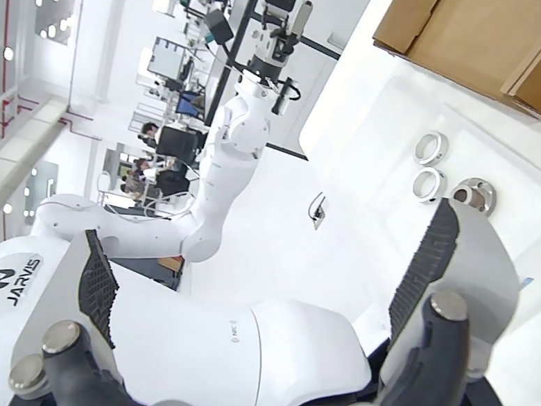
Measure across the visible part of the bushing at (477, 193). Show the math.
Physical size ≈ 4.4 cm
Endpoints: (459, 184), (496, 203)
Apparent size = √((496 - 459)² + (203 - 184)²) = 42 px
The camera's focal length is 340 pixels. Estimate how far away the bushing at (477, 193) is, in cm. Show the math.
Distance = focal length × physical size / apparent size = 340 × 4.4 / 42 = 35.6 cm
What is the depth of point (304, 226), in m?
2.338
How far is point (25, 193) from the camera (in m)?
6.186
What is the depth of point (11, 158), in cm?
598.6
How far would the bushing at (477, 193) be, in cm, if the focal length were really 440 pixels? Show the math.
Distance = focal length × physical size / apparent size = 440 × 4.4 / 42 = 46.1 cm
